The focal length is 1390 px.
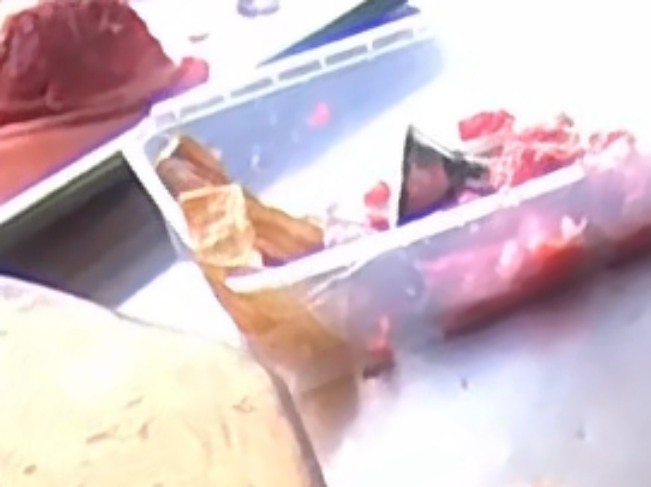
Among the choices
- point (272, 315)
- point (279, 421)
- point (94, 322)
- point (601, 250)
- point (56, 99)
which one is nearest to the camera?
point (279, 421)

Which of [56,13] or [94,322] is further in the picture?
[56,13]

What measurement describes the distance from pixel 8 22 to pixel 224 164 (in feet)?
0.483

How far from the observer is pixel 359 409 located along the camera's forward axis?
25.08 inches

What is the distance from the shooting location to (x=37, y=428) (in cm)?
49.9

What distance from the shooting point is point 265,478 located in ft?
1.542

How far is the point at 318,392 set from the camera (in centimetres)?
64.3

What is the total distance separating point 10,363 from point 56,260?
0.157m

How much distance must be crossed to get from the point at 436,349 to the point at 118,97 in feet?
0.797

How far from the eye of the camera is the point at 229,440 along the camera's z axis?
487mm

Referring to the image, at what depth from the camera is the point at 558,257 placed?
0.654 meters

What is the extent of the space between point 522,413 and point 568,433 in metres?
0.022

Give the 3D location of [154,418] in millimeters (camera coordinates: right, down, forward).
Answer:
(-61, 63, 502)

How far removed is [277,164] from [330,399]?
14.1 centimetres

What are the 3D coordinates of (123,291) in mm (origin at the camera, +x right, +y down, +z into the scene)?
(-98, 23, 676)

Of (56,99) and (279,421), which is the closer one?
(279,421)

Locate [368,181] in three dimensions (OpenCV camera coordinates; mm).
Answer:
(23, -33, 741)

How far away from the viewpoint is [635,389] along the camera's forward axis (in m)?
0.618

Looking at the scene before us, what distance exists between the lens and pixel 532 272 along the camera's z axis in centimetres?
65.1

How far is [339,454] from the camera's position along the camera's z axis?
626 mm

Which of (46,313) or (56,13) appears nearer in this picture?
(46,313)

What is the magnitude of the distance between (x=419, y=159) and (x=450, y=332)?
0.092m

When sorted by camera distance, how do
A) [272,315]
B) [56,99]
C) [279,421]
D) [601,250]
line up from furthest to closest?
[56,99] → [601,250] → [272,315] → [279,421]
